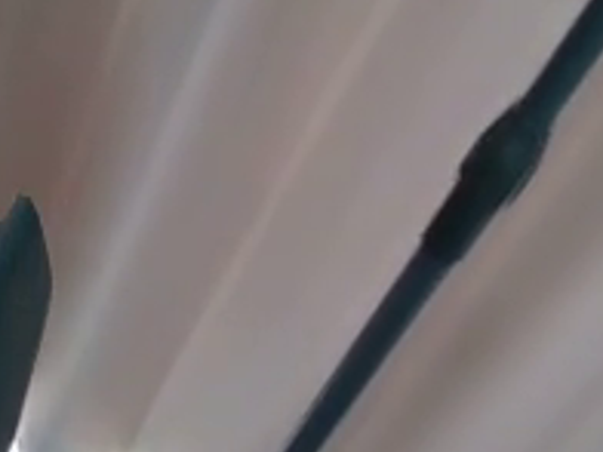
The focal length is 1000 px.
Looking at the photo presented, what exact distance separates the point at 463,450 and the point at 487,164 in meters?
0.646

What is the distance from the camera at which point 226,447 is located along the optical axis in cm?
109.0

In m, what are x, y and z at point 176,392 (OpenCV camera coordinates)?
(-0.133, 0.180, 1.073)

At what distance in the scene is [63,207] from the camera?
977mm

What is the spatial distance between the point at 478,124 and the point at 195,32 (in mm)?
245

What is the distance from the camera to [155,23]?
0.839 metres

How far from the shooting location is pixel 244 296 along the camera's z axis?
991mm

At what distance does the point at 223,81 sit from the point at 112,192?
174 mm

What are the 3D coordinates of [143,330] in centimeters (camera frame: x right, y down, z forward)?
(-16.5, 11.1, 105.4)

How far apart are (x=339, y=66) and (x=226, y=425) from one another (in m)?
0.445

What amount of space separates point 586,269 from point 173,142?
388 mm

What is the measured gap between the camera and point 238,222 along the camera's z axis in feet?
3.088

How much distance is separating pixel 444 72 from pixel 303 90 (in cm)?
12.0

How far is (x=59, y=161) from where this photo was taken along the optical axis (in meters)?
0.948

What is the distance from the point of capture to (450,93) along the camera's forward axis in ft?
2.669

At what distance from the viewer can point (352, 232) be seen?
91.6cm

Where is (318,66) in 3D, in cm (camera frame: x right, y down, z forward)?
(1.5, -13.0, 82.7)

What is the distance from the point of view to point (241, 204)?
0.928 metres
